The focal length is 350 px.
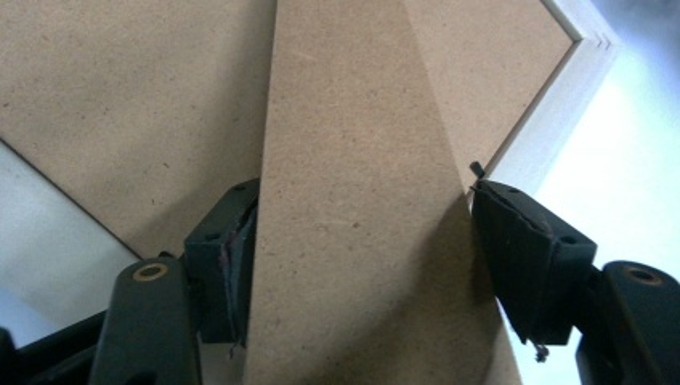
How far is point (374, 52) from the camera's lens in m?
0.11

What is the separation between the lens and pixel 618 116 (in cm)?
20.2

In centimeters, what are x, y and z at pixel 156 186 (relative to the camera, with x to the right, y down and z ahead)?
(-5.5, -0.2, 10.5)

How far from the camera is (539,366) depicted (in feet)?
0.50

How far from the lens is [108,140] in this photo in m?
0.10

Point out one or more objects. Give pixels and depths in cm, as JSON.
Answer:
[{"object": "stand leg", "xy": [353, 161], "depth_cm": 8.6}]

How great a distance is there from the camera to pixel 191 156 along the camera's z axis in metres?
0.10

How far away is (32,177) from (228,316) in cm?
7.5

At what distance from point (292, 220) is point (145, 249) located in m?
0.05

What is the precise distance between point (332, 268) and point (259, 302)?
1.6cm

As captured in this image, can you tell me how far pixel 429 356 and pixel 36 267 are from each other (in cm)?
10.3

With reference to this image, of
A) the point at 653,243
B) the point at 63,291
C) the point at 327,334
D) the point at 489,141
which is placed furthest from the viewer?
the point at 653,243

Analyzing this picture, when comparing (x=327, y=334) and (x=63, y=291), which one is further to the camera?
(x=63, y=291)

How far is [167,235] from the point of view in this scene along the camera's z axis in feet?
0.30

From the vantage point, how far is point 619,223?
0.19 metres

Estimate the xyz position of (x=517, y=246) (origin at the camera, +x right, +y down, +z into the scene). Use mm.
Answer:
(40, 12, 78)

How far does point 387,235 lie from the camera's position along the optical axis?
7.8cm

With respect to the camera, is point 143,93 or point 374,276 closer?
point 374,276
